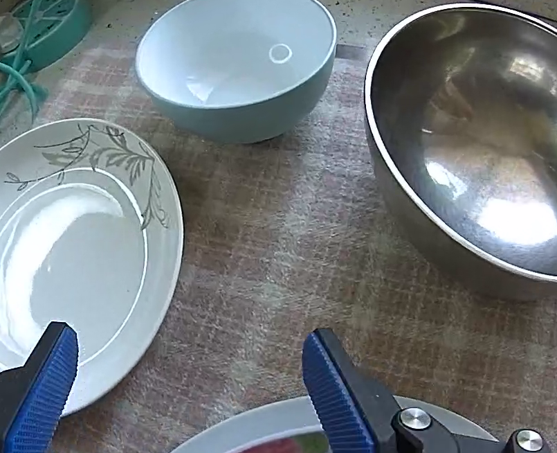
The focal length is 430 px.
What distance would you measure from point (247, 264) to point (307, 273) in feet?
0.10

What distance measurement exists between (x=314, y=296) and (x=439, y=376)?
74mm

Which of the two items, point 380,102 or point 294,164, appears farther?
point 294,164

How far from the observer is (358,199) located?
22.6 cm

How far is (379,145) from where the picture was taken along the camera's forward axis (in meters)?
0.15

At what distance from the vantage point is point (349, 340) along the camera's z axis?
19.6 centimetres

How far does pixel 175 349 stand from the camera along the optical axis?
0.20 meters

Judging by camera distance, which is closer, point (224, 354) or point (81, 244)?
point (224, 354)

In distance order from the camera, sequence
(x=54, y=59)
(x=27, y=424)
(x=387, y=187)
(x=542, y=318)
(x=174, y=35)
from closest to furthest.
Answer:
1. (x=27, y=424)
2. (x=387, y=187)
3. (x=542, y=318)
4. (x=174, y=35)
5. (x=54, y=59)

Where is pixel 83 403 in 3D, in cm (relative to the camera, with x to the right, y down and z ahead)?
(-8.5, 8.1, 16.6)

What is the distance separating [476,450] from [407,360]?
4.54 inches

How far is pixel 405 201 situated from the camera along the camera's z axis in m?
0.15

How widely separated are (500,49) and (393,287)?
13.4cm

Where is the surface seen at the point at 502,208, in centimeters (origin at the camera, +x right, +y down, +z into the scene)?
(10.7, -0.8, 18.1)

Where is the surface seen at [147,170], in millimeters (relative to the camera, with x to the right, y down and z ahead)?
(-71, -31, 224)

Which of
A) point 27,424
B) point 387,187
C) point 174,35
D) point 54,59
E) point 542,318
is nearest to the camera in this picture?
point 27,424

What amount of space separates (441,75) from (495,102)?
3.2 cm

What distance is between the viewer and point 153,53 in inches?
8.66

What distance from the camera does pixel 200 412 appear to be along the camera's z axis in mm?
190

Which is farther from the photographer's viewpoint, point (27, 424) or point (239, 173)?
point (239, 173)

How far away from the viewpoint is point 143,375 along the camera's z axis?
0.662 feet

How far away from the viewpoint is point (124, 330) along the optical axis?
20.4cm
